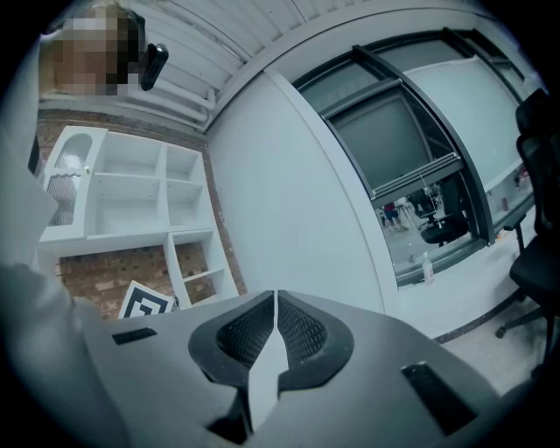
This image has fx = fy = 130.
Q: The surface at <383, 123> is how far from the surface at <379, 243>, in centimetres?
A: 94.7 centimetres
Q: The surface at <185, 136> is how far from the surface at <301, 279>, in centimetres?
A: 175.6 centimetres
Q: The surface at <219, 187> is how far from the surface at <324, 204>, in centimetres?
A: 99.4 centimetres
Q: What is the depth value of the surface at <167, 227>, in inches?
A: 21.3 inches
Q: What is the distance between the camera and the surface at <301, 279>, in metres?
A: 0.810 metres
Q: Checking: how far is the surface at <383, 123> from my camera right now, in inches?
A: 28.5 inches
